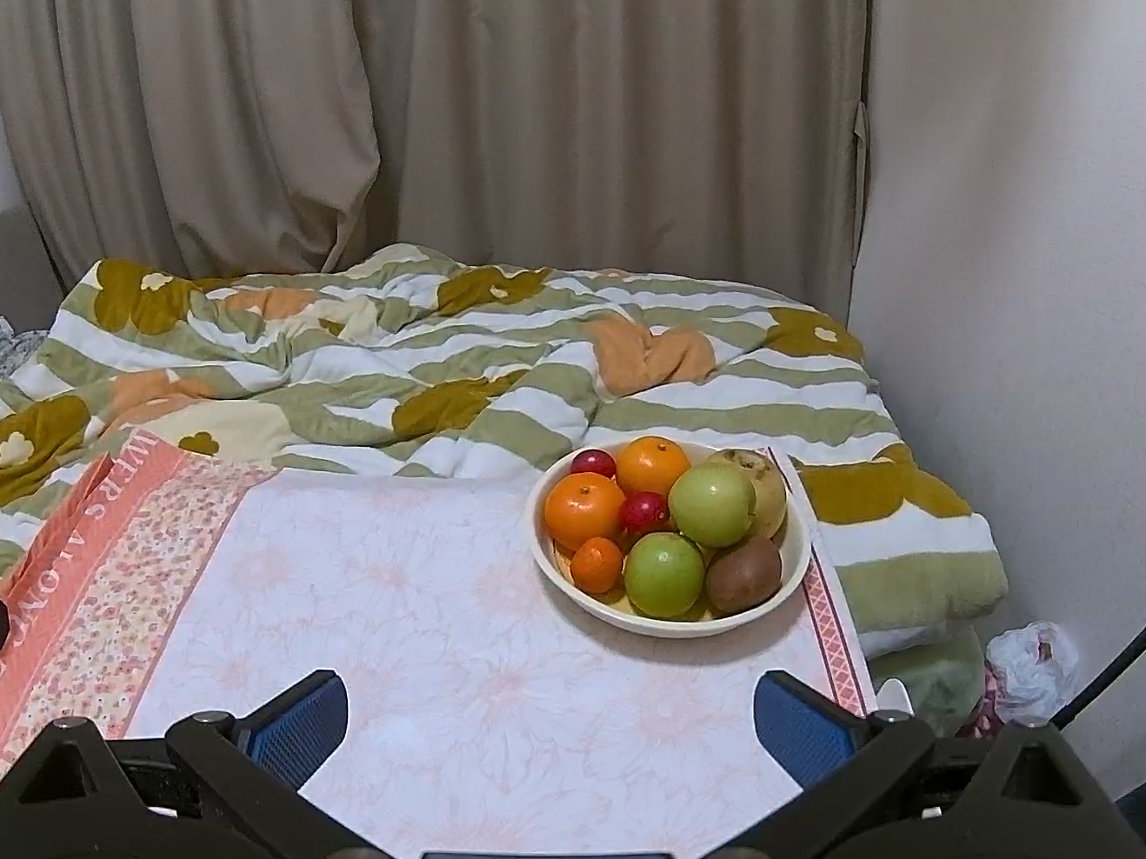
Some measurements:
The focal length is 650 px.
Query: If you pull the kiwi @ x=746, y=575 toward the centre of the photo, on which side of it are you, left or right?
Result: left
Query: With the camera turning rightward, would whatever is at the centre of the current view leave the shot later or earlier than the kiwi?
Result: earlier
